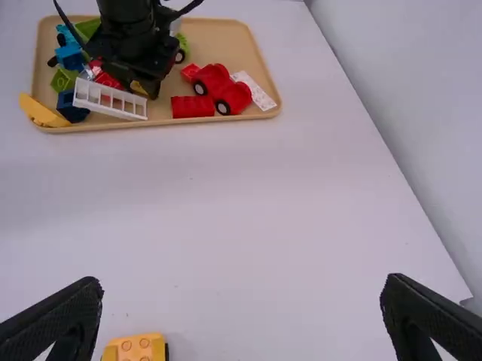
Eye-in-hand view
Q: Someone named the side of the yellow block near (38, 112) that the red block near (186, 107) is on and got it wrong. Which side did they name, left or right?
A: left
Q: To move the yellow block near (38, 112) toward the middle of the image, do I slide it right or left?
A: right
